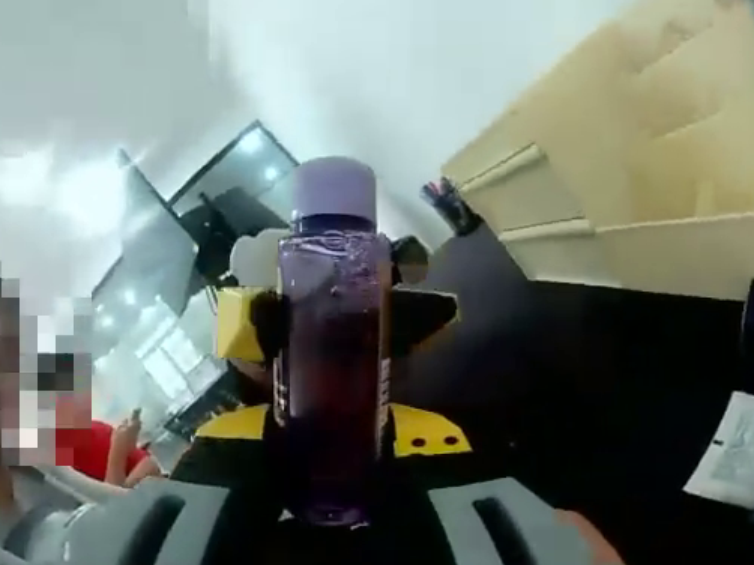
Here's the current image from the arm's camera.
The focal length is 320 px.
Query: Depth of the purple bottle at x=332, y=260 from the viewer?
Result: 89 millimetres
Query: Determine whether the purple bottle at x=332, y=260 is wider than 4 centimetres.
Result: No
